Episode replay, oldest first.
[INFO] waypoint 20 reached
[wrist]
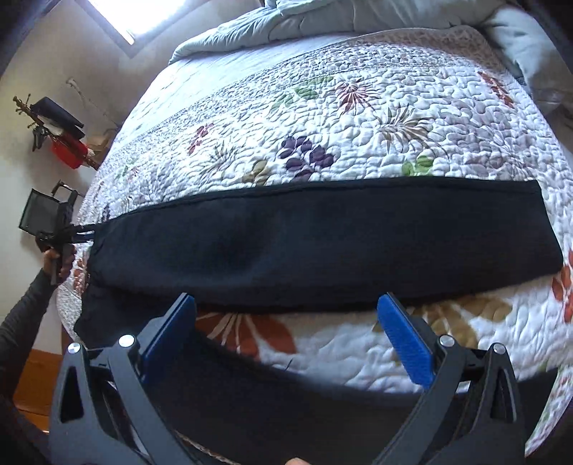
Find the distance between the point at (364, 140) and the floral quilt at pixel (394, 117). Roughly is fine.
6cm
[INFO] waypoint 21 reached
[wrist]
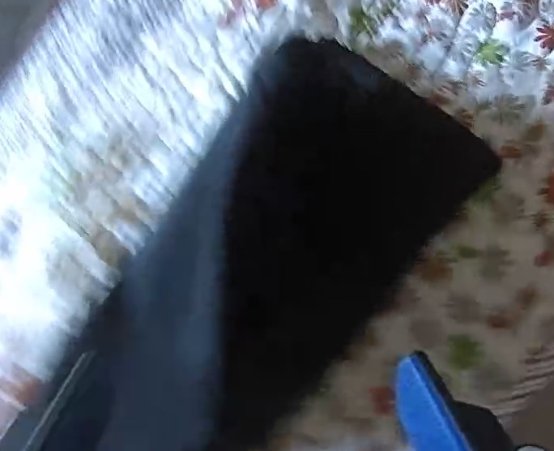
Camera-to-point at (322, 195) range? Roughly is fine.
18cm
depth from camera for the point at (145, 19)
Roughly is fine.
38cm
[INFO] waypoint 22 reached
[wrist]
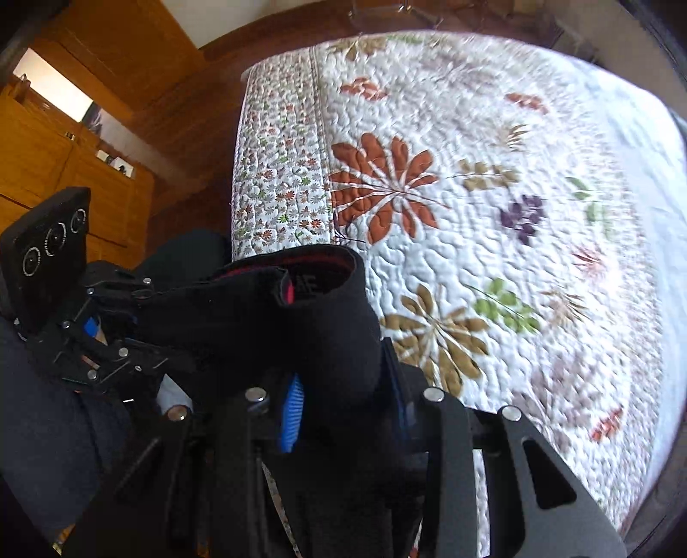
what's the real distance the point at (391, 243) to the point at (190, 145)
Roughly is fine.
148cm
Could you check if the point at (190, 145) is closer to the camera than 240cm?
yes
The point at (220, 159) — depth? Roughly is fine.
111cm
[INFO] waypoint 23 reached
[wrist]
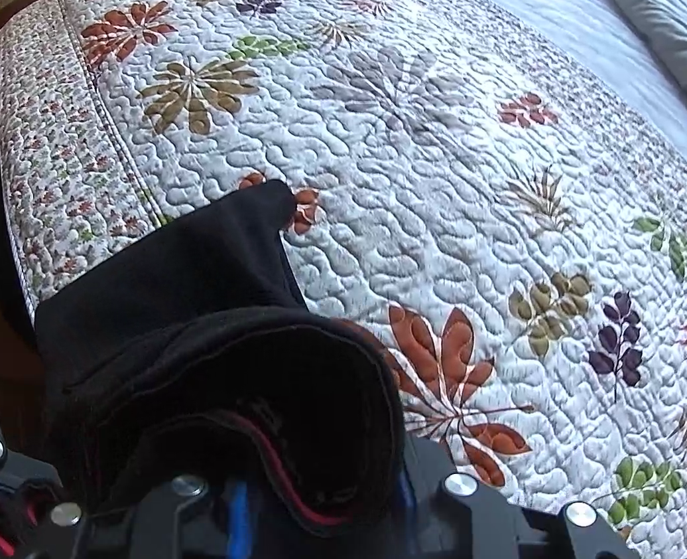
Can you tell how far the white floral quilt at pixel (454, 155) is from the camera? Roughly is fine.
37cm
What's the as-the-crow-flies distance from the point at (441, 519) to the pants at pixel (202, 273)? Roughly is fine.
26cm
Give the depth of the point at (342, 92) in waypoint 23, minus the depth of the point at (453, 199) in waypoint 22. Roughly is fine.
9cm
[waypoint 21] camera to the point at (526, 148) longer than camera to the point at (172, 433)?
no
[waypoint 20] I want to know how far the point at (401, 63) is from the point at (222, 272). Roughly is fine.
44cm
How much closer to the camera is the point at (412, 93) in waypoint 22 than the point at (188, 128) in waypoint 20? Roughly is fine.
11cm
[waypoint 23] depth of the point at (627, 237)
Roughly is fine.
35cm
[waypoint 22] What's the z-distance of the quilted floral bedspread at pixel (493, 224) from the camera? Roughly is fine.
31cm
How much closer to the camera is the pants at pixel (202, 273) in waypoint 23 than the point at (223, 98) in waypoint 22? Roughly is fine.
92cm
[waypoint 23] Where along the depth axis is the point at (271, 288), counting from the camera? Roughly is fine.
29cm
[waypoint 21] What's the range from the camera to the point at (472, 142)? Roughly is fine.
16cm
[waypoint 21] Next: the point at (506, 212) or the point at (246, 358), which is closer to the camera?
the point at (506, 212)
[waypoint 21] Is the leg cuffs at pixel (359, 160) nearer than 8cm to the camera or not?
no
